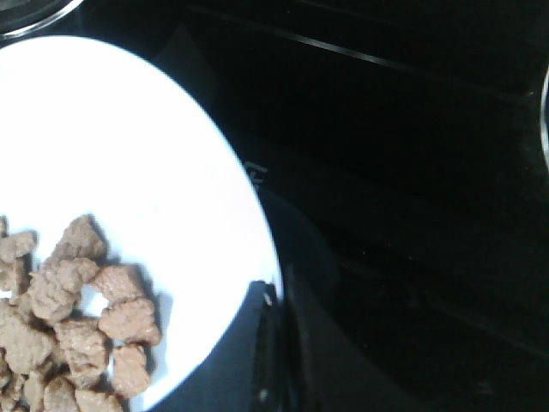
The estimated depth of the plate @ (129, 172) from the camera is 0.149 m.
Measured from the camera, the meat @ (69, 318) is 0.155 m away.
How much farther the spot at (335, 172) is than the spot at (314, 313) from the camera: 0.114 m.
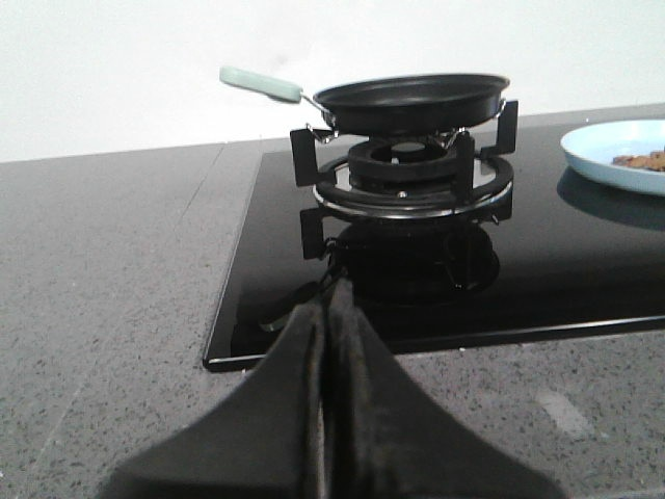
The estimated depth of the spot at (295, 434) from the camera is 0.065 m.
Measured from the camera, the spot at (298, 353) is 0.093 m away.
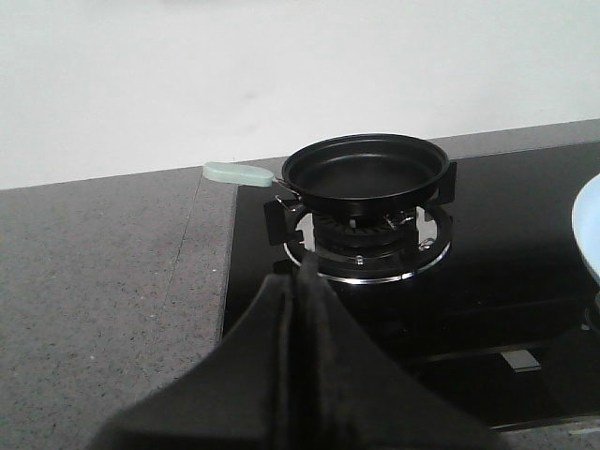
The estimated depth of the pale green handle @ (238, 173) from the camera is 0.416 m.
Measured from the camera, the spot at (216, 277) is 0.471 m away.
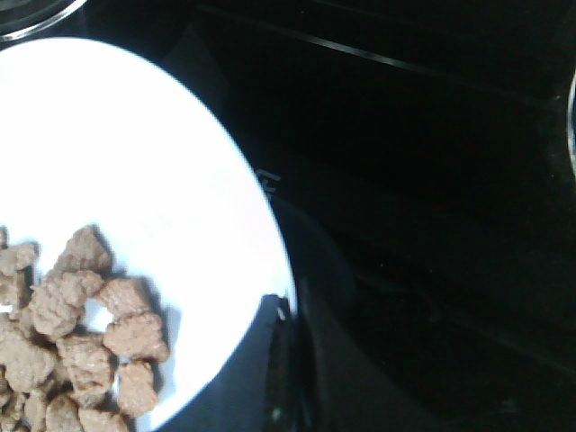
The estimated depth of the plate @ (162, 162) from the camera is 0.132 m.
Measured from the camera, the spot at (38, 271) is 0.154 m away.
